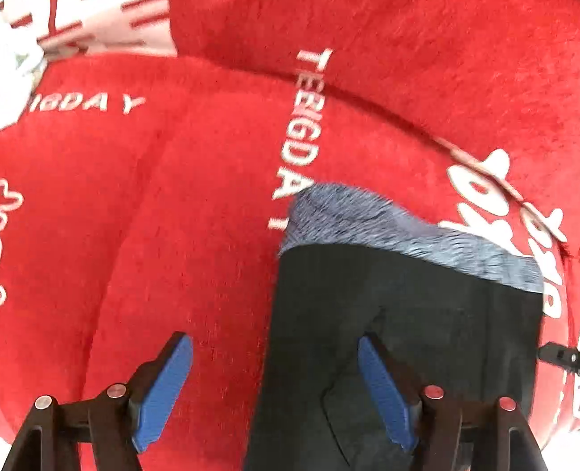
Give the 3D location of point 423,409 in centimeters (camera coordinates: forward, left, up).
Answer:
(6.4, -4.3, -5.2)

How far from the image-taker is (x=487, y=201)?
0.936ft

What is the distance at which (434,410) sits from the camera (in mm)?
60

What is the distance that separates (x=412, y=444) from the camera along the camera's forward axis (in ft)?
0.182

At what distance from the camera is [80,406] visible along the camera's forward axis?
2.14 inches

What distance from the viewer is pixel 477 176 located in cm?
29.1

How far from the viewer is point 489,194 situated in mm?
289

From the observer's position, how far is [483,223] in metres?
0.269

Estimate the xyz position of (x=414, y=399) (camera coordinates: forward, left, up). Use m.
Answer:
(0.067, -0.040, -0.050)

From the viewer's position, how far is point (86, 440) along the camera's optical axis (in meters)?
0.048

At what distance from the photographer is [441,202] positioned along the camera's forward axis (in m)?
0.265

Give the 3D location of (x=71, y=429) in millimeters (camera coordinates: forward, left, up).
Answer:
(46, 66, -57)
